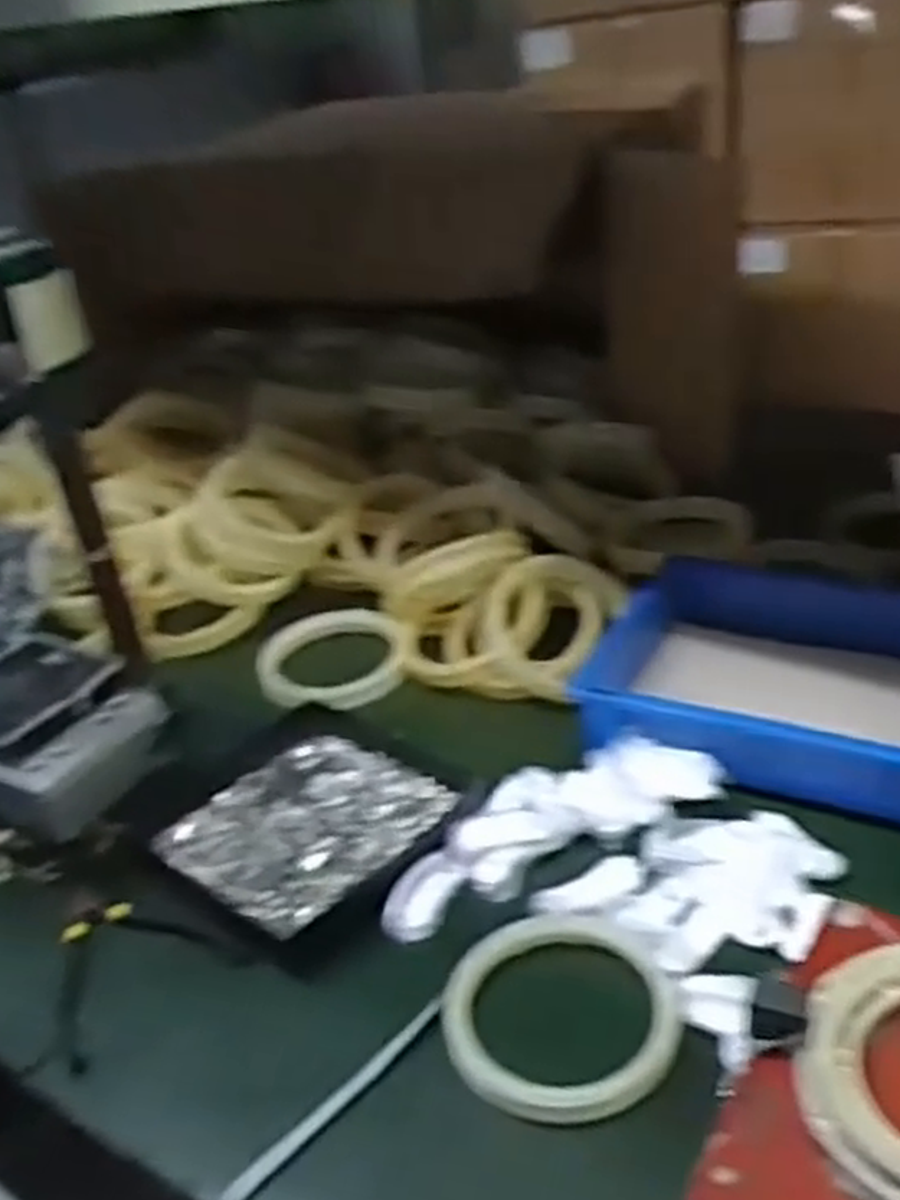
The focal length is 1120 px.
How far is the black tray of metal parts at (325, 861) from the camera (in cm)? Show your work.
Endpoints: (396, 748), (223, 932)
Physical size ≈ 17.4 cm
Size in pixels = √((396 − 223)² + (932 − 748)²) = 253 px
Distance = focal length × physical size ÷ size in pixels = 1120 × 17.4 ÷ 253 = 77.0 cm
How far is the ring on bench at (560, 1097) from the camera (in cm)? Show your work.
Endpoints: (439, 1019), (683, 1019)
Physical size ≈ 13.5 cm
Size in pixels = 683 − 439 = 244 px
Distance = focal length × physical size ÷ size in pixels = 1120 × 13.5 ÷ 244 = 62.0 cm
